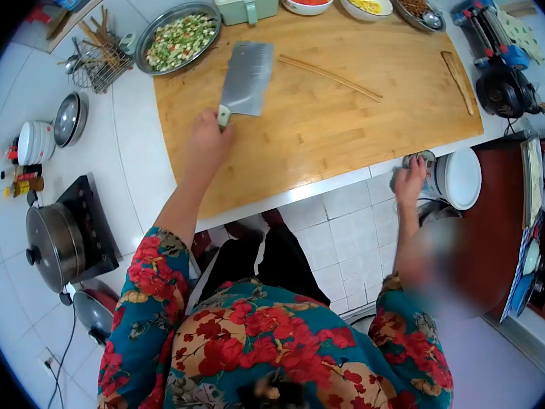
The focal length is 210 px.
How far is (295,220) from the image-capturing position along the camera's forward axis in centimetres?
122.6

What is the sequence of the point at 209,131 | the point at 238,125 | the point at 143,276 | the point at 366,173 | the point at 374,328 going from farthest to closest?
the point at 366,173, the point at 238,125, the point at 209,131, the point at 374,328, the point at 143,276

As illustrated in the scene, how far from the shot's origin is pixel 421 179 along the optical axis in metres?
0.406

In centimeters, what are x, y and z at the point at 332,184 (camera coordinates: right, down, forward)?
(13.3, -4.5, 45.1)

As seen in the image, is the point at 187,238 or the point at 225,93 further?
the point at 225,93

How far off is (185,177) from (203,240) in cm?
90.4

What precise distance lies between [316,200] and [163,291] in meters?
1.057

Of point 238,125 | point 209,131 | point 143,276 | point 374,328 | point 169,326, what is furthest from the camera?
point 238,125

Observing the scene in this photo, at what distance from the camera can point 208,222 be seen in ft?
1.449

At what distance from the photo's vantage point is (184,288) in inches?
10.52

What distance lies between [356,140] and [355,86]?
0.131 meters

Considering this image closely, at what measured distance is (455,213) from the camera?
88.4 centimetres

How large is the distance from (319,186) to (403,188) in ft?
0.649

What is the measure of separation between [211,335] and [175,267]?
0.377 ft

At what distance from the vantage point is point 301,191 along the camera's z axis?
1.468 ft

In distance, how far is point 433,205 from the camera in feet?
3.462

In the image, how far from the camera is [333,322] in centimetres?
20.8

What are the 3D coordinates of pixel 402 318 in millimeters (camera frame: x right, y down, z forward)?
(193, 173, 236)

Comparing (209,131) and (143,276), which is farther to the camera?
(209,131)

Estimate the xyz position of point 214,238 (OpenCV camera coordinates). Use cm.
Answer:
(-36.1, 20.8, 126.4)

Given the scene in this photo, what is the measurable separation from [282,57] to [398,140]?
0.332 metres

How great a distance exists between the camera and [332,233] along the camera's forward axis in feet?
4.079
